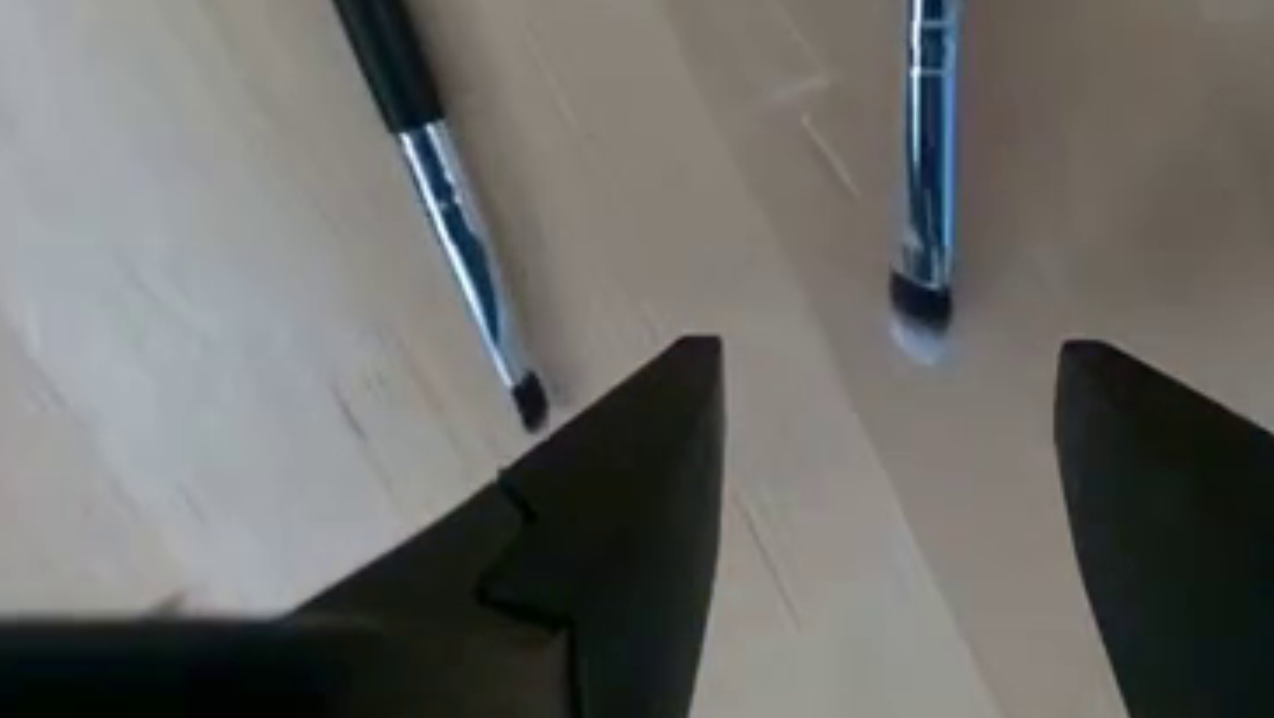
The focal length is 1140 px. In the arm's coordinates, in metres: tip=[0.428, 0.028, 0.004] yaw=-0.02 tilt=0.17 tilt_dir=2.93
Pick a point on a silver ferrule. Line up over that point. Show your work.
Silver ferrule: pixel (432, 152)
Spot straight below the gripper: (916, 334)
Error right in the image ≈ -0.051 m
Error up in the image ≈ 0.018 m
Image right, in the arm's axes = (cos(yaw), sin(yaw)) = (cos(-0.02), sin(-0.02)) = (1.000, -0.020)
Image up, in the arm's axes = (-sin(yaw), cos(yaw)) = (0.020, 1.000)
Move = error right × image right + error up × image up = -0.051 × (1.000, -0.020) + 0.018 × (0.020, 1.000) = (-0.051, 0.019) m
New position = tip + move = (0.428, 0.028) + (-0.051, 0.019) = (0.377, 0.047) m
Length of the move = √((-0.051)² + 0.019²) = 0.054 m
Lined up already (within 0.02 m)? 0.054 ≥ 0.02, so no
